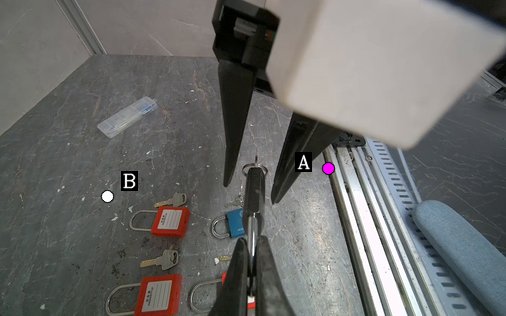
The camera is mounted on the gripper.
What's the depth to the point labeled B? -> about 31.1 centimeters
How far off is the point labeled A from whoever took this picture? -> about 36.0 centimeters
